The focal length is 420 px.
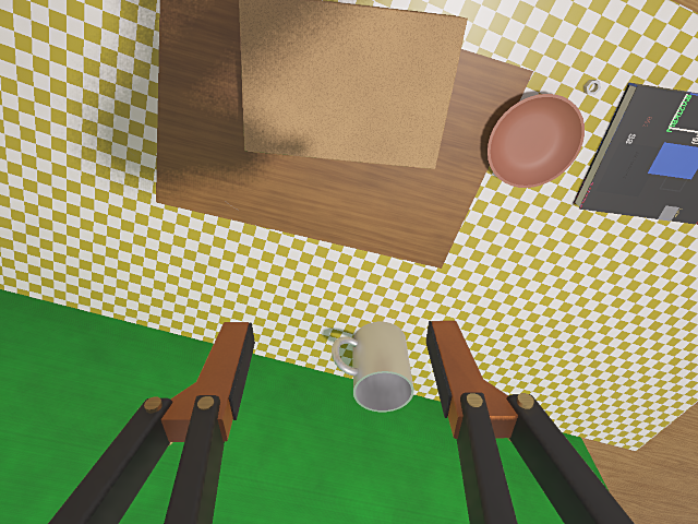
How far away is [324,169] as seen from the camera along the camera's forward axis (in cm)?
47.4

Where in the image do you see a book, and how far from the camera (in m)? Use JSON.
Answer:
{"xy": [647, 157], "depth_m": 0.450}

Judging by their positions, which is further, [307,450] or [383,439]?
[383,439]

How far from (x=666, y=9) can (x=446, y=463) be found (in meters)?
0.680

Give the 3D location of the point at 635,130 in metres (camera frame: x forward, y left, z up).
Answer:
(0.434, -0.296, 0.136)

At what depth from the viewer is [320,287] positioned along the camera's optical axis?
1.851ft

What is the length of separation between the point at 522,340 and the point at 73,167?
0.623m

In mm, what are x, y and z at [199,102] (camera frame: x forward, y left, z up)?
(435, 155, 165)

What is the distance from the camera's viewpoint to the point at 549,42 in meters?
0.405

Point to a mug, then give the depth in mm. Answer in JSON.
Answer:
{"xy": [377, 357], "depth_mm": 539}

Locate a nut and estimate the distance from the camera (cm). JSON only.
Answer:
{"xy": [596, 87], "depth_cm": 42.4}

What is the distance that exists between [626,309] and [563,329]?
0.282ft

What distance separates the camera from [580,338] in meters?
0.614

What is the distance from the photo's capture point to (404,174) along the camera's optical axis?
1.564 feet

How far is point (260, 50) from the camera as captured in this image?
1.203 ft

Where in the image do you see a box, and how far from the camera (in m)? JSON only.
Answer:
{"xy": [347, 80], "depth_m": 0.379}

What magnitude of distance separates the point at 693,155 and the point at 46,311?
91.3 centimetres

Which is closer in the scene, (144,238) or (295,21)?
(295,21)

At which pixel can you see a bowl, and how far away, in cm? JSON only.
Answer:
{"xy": [536, 141], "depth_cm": 45.2}

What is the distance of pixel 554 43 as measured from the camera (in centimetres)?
40.5

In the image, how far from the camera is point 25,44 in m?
0.407

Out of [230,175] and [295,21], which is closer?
[295,21]
